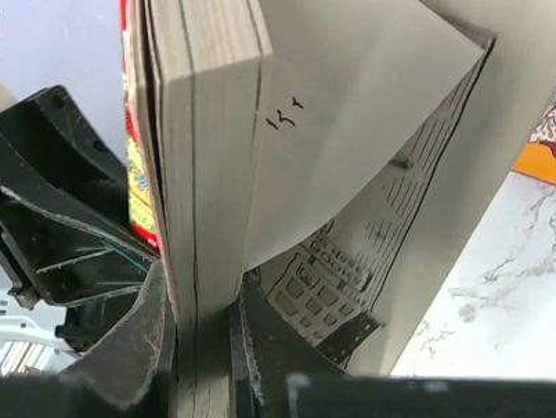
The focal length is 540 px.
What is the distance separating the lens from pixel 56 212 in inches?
9.69

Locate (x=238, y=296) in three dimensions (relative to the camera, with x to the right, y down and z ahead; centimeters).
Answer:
(-0.8, 1.8, 11.3)

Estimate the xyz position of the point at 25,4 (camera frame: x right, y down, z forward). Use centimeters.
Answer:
(-32.2, -26.1, 65.2)

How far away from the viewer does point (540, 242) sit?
387 millimetres

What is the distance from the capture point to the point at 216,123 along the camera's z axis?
0.280 feet

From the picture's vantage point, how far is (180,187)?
8.9 cm

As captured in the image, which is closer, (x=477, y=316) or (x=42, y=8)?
(x=477, y=316)

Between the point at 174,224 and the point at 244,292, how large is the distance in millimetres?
30

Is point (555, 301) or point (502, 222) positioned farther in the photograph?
point (502, 222)

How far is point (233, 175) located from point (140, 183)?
141 mm

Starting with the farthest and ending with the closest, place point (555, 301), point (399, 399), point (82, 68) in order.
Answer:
point (82, 68), point (555, 301), point (399, 399)

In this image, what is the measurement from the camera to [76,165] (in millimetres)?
271

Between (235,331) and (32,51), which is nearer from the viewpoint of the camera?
(235,331)

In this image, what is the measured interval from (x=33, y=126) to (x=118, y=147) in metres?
0.57

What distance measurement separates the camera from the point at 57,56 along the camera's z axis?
2.306 feet

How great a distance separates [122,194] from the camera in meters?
0.27

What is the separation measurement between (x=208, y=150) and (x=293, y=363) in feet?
0.12

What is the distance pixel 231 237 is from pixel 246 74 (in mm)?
35

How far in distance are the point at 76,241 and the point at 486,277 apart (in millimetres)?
289

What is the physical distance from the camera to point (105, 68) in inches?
29.30

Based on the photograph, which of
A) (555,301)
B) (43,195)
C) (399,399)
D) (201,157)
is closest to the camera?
(399,399)

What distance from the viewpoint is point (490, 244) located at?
16.21 inches

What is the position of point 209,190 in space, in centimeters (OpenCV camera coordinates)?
(-1.2, -0.3, 9.3)
